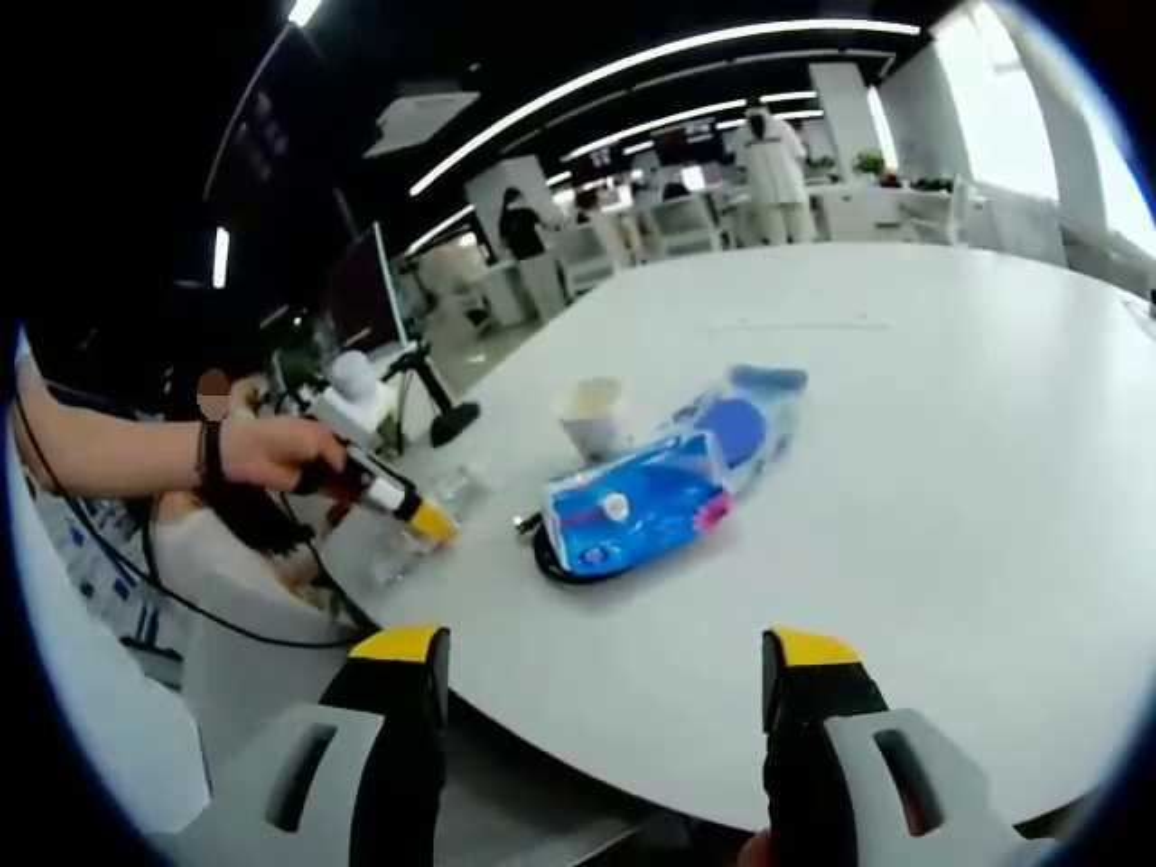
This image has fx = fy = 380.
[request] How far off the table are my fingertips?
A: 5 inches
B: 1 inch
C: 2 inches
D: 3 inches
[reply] A
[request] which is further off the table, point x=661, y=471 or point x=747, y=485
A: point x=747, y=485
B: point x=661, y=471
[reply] B
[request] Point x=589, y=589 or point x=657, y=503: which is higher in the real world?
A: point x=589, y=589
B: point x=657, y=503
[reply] B
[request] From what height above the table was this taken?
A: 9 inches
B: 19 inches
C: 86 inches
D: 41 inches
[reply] A
